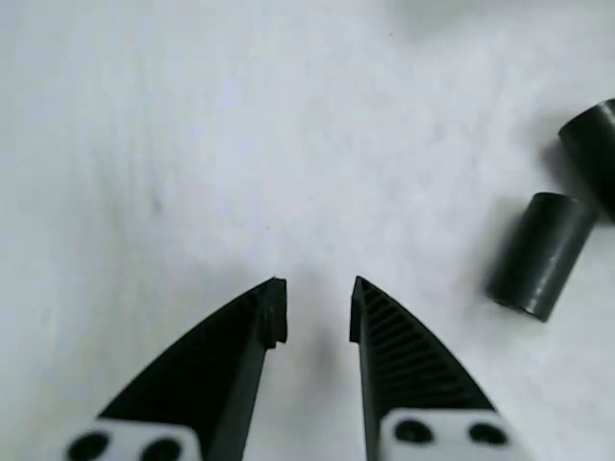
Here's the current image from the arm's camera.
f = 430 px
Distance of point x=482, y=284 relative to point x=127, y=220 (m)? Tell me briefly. A string stretched from point x=127, y=220 to point x=482, y=284 would measure 0.131 m.
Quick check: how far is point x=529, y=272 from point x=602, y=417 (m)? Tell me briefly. Point x=529, y=272 and point x=602, y=417 sit about 0.047 m from each other.
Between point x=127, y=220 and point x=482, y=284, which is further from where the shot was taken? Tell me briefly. Of point x=482, y=284 and point x=127, y=220, the one sitting further away is point x=127, y=220.
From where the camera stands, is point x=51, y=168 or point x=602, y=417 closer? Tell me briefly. Of point x=51, y=168 and point x=602, y=417, the camera is closer to point x=602, y=417.
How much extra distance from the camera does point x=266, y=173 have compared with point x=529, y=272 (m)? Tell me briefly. Point x=266, y=173 sits deeper in the scene than point x=529, y=272, by 0.040 m.
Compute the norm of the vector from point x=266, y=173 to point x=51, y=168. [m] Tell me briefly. Point x=51, y=168 lies at a distance from point x=266, y=173 of about 0.096 m.
